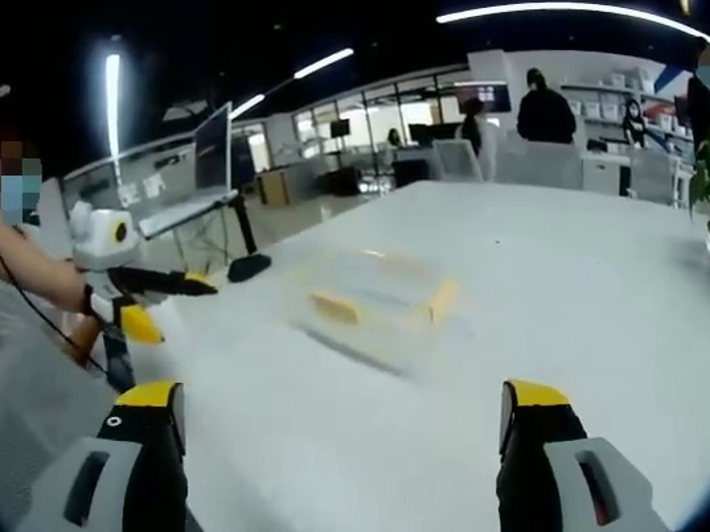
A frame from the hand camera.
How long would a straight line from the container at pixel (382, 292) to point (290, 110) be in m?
6.01 m
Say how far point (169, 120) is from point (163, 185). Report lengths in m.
1.28 m
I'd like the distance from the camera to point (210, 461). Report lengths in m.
0.18 m
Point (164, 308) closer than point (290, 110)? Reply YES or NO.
YES
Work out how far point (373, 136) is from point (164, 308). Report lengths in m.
5.64 m
